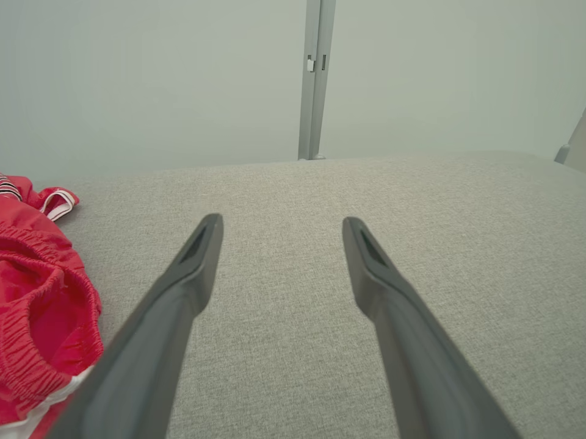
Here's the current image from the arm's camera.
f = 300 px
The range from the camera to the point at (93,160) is 26.0 inches.
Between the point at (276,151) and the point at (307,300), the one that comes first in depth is the point at (307,300).
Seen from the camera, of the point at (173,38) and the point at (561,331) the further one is the point at (173,38).
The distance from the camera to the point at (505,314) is 9.8 inches.
